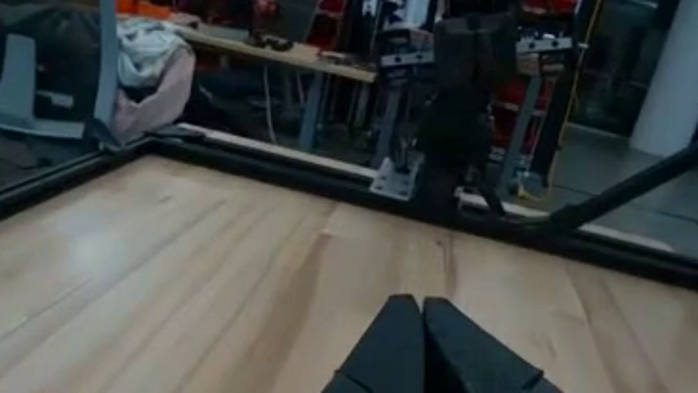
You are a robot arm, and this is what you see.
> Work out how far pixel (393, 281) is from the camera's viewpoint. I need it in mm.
574 millimeters
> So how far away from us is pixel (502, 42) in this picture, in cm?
53.8 centimeters
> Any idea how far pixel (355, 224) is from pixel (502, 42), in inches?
10.3 inches
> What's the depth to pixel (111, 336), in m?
0.404 meters
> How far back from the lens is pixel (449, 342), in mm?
84 millimeters
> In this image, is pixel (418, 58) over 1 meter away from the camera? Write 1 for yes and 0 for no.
0
